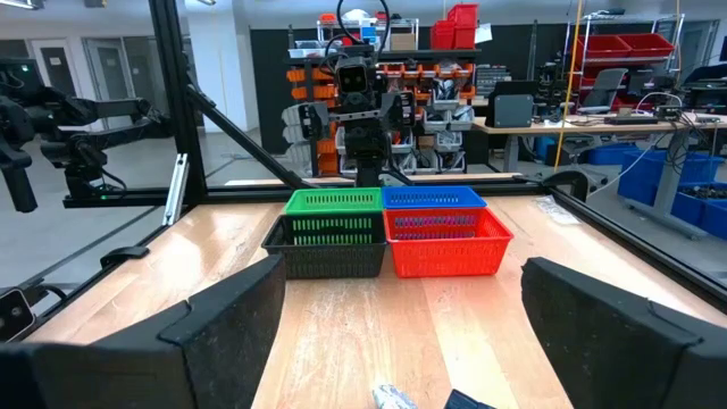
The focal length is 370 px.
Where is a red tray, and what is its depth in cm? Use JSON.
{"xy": [448, 242], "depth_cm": 42.9}
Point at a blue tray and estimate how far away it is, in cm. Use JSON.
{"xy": [410, 197], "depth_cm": 60.7}
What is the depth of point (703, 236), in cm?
237.0
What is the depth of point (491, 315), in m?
0.384
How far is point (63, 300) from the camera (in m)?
0.427
